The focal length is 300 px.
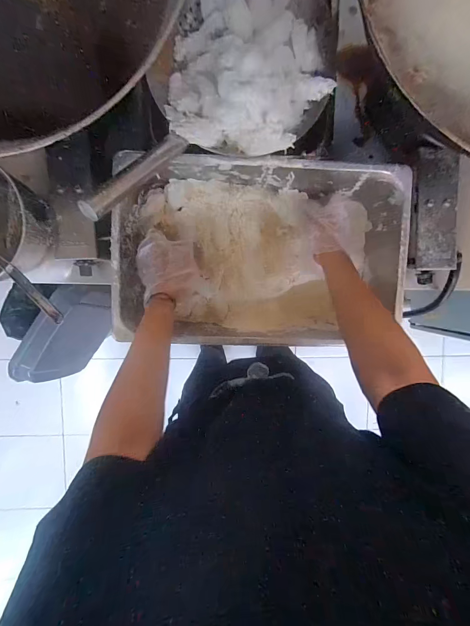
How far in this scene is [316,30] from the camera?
1.628ft

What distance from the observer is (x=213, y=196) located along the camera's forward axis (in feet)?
1.878

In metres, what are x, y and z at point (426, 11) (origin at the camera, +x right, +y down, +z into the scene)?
(0.258, -0.407, 0.400)

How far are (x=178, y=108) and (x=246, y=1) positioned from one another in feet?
0.661

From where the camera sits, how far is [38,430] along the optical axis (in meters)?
1.642

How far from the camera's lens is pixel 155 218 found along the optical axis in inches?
23.31

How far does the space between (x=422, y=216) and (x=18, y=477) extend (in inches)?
84.95

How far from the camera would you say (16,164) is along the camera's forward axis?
59.8cm

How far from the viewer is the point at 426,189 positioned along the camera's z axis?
0.593 metres

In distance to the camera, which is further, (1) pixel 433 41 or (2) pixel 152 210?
(2) pixel 152 210

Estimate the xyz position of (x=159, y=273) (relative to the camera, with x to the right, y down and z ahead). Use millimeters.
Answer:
(-127, -67, 499)

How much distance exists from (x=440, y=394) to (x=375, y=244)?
372 mm

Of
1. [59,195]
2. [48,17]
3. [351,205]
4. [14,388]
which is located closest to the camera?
[48,17]

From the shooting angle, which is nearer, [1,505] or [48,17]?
[48,17]

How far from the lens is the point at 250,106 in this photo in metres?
0.461

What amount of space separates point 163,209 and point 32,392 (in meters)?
1.548

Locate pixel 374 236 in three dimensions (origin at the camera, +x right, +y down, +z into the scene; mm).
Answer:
(298, -162, 632)

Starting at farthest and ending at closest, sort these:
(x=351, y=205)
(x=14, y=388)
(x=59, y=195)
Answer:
1. (x=14, y=388)
2. (x=351, y=205)
3. (x=59, y=195)

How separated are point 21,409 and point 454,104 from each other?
202.8 cm

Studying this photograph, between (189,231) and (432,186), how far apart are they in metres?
0.489

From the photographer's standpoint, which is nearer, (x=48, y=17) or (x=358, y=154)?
(x=48, y=17)

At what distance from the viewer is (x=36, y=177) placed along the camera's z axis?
25.22 inches

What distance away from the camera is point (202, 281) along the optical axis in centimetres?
60.9
